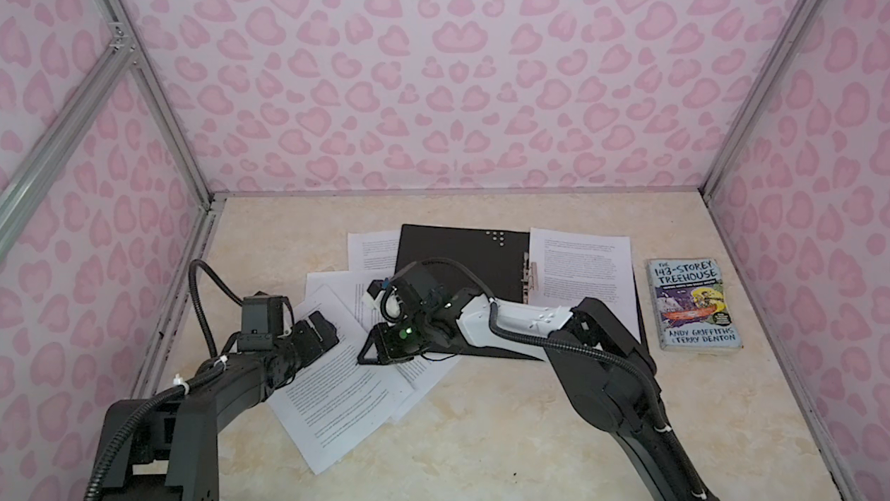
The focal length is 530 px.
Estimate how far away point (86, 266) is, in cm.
87.8
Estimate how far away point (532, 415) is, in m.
0.899
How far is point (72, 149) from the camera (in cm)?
78.2
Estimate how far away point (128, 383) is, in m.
0.985
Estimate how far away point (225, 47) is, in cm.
99.3
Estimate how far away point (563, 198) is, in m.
1.226
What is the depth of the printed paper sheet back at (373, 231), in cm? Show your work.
Endpoints: (347, 232), (399, 230)
Real size ~ 11.3 cm
Size in pixels = sqrt((399 - 347)**2 + (232 - 230)**2) = 52 px
Distance = focal length * real size / size in pixels = 530 * 11.3 / 52 = 115.2 cm
